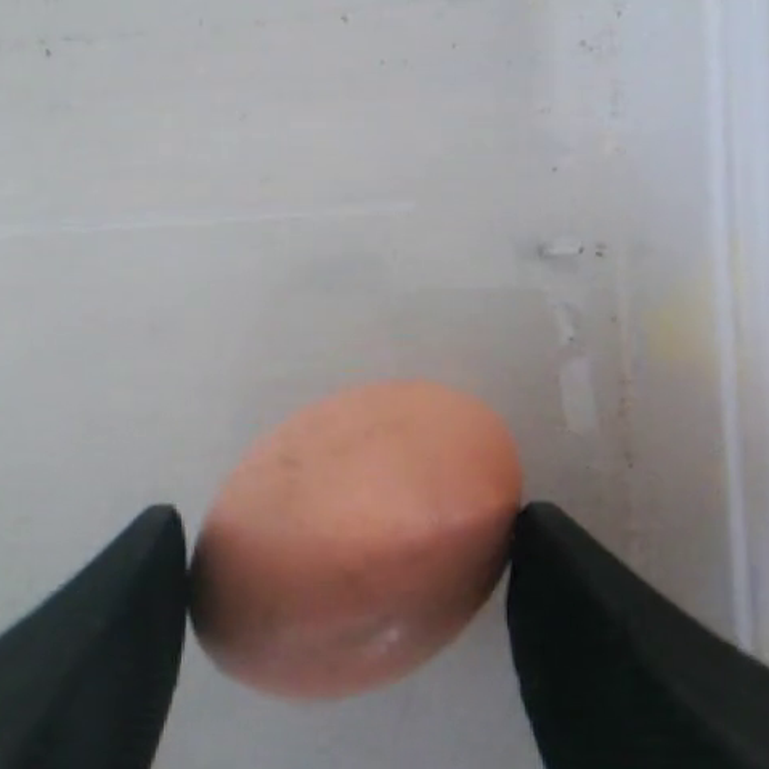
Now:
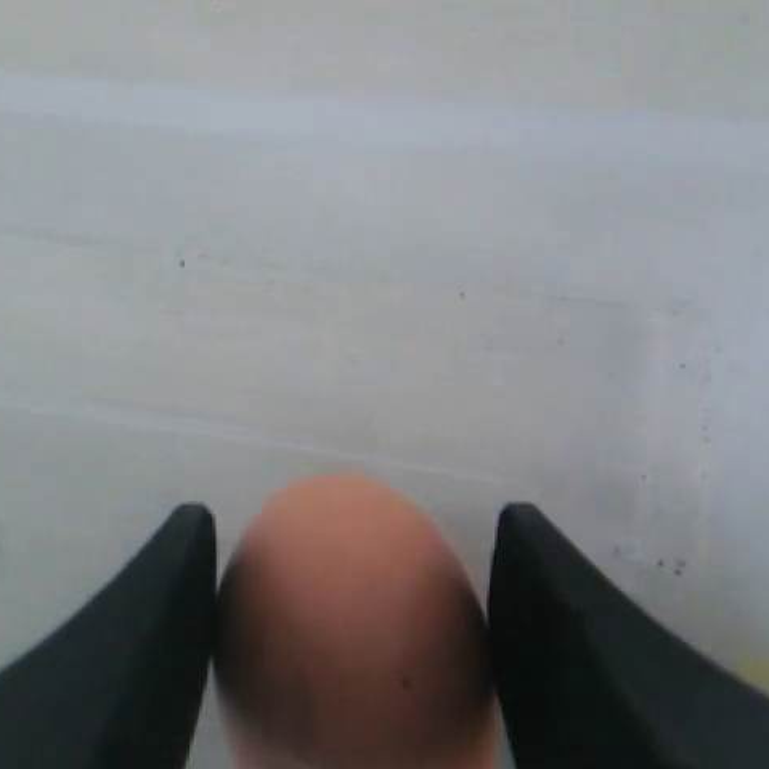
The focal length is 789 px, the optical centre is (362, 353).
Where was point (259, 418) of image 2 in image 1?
[167, 215]
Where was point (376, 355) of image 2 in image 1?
[266, 118]
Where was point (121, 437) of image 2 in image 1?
[38, 272]
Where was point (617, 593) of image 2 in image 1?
on the gripper
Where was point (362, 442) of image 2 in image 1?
[275, 212]
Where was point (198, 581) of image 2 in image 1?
on the gripper
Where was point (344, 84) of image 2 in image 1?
out of view
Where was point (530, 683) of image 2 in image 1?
on the gripper
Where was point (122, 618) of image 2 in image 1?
on the gripper
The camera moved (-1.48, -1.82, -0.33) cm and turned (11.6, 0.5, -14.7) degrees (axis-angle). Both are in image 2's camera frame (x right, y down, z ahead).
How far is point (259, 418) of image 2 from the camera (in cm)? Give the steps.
Same point in image 1: (167, 215)
Lens distortion: small
Without the rotation = (167, 215) rotated by (-11.6, -0.5, 14.7) degrees = (184, 329)
Disparity in y = 329 - 418 = -89 px
Pixels from centre = 329 - 353 = -24 px
Depth = (focal length * move down - pixels from centre * move ahead) / disparity = (789 * (-1.82) - (-24) * (-0.33)) / (-89) = (-1435.98 - 7.92) / (-89) = -1443.9 / (-89) = 16.2 cm
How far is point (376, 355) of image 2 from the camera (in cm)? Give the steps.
Same point in image 1: (266, 118)
Lens distortion: small
Without the rotation = (266, 118) rotated by (-11.6, -0.5, 14.7) degrees = (303, 266)
Disparity in y = 266 - 355 = -89 px
Pixels from centre = 266 - 353 = -87 px
Depth = (focal length * move down - pixels from centre * move ahead) / disparity = (789 * (-1.82) - (-87) * (-0.33)) / (-89) = (-1435.98 - 28.71) / (-89) = -1464.69 / (-89) = 16.5 cm
